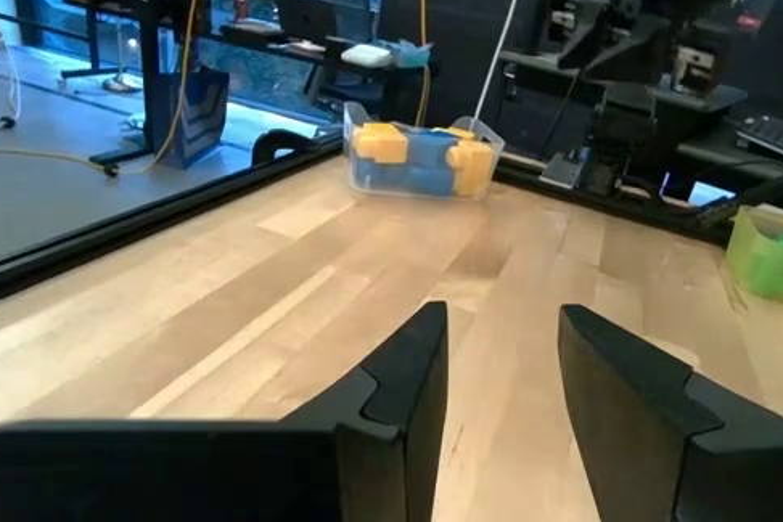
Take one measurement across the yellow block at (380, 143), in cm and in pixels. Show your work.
Actual size ≈ 6.3 cm
Edges: (354, 140), (407, 146)
Size in pixels = √((407 - 354)² + (146 - 140)²) = 53 px
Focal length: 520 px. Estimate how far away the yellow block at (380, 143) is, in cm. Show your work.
Depth = focal length × actual size / size in pixels = 520 × 6.3 / 53 = 61.8 cm
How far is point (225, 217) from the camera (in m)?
0.52
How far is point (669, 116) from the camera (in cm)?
96.2
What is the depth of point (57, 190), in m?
2.24
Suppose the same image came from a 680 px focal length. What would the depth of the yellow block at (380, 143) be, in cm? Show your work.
Depth = focal length × actual size / size in pixels = 680 × 6.3 / 53 = 80.8 cm
